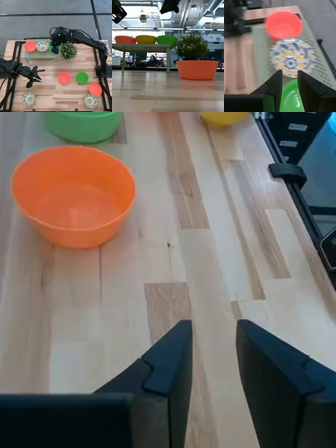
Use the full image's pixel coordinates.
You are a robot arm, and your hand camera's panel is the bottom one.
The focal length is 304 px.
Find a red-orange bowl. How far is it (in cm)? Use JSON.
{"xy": [73, 194], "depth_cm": 34.9}
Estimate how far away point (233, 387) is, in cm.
27.9
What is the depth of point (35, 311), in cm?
27.3
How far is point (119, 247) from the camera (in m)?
0.330
